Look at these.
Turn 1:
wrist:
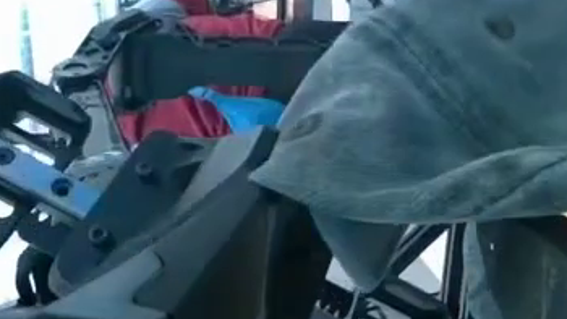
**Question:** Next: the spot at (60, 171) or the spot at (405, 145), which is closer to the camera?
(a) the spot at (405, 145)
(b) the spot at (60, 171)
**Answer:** a

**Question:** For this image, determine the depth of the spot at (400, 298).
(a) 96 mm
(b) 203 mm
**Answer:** b

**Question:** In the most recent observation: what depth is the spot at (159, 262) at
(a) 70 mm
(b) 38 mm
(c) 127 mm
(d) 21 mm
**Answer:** a

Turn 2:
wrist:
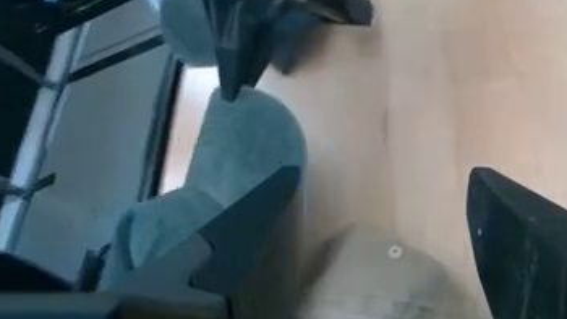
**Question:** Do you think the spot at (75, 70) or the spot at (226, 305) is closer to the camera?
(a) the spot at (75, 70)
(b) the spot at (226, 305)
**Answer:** b

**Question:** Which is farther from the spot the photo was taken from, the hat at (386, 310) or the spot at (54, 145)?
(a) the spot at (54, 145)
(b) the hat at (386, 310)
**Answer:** a

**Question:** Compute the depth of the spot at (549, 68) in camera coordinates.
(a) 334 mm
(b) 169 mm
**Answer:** a

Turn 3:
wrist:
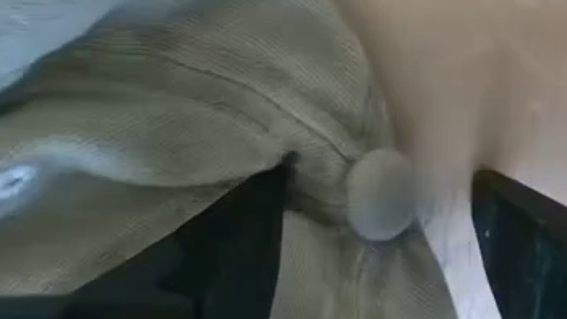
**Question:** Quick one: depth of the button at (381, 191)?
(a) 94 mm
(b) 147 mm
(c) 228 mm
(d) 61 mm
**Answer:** a

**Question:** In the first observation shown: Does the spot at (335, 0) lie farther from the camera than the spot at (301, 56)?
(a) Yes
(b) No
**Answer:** a

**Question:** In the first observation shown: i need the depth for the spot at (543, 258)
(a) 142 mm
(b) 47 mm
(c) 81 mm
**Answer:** c

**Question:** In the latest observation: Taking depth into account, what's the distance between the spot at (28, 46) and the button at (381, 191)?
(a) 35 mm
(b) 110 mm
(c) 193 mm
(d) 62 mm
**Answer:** d

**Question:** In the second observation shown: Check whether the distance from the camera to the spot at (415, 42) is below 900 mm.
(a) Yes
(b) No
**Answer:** a

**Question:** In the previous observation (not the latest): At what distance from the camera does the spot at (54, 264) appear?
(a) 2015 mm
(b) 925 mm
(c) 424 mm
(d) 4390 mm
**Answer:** a

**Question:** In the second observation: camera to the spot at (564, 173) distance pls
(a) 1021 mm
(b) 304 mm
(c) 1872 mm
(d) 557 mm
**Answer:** b

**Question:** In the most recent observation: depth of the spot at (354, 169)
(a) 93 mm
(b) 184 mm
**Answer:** a

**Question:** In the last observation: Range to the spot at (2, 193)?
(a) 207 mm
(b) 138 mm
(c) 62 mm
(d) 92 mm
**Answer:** d

